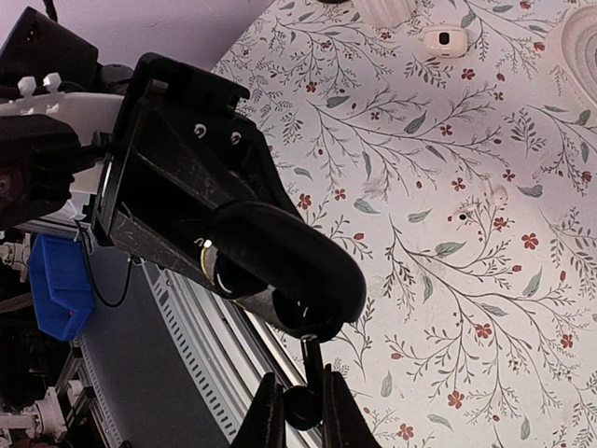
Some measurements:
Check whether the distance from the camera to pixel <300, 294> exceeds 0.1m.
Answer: No.
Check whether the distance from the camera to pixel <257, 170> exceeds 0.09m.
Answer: Yes.
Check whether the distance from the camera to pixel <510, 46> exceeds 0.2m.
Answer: Yes.
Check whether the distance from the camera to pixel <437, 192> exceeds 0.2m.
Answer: Yes.
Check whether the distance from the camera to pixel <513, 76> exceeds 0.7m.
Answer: No.
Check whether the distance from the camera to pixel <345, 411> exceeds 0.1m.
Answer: No.
